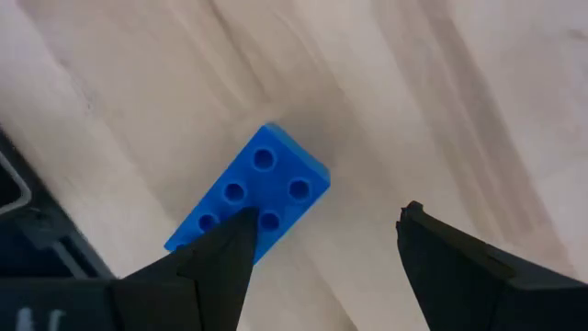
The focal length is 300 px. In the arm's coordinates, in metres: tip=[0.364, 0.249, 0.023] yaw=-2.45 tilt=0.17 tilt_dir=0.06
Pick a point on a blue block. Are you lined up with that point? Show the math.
Blue block: at (274, 179)
Going straight down, the gripper lands at: (327, 202)
Offset right in the picture: about -0.018 m
Offset up in the picture: about 0.015 m
Picture right, in the arm's axes = (cos(yaw), sin(yaw)) = (cos(-2.45), sin(-2.45)) = (-0.770, -0.638)
Picture up, in the arm's axes = (-sin(yaw), cos(yaw)) = (0.638, -0.770)
Move = offset right * picture right + offset up * picture up = -0.018 * (-0.770, -0.638) + 0.015 * (0.638, -0.770) = (0.023, 0.000) m
Target = tip + move = (0.364, 0.249) + (0.023, 0.000) = (0.387, 0.249) m
Distance to move = sqrt(0.023^2 + 0.000^2) = 0.023 m
Lined up (within 0.02 m)? 0.023 >= 0.02, so no
